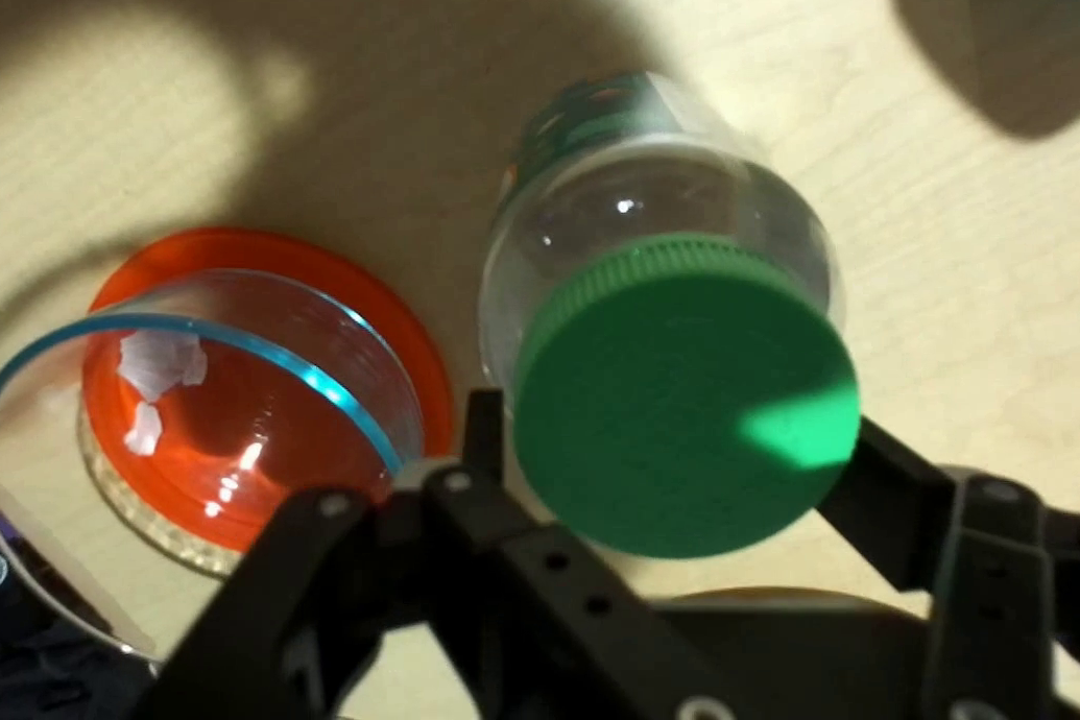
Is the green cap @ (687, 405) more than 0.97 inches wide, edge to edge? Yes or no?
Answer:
Yes
